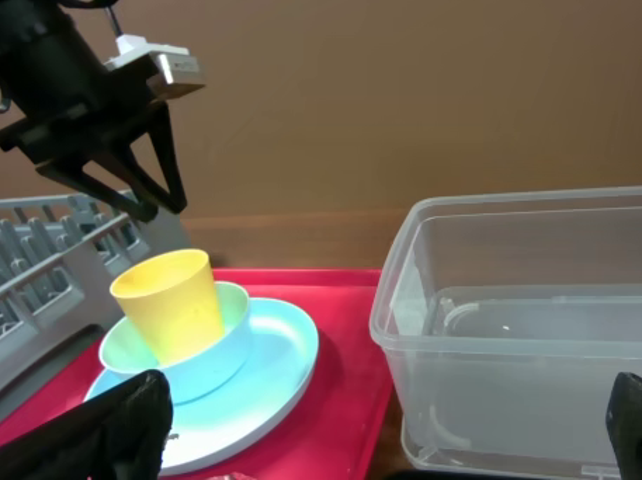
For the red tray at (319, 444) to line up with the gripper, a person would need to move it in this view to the right.
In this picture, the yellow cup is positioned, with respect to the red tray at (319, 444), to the left.
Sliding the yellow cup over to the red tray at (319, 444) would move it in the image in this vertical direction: down.
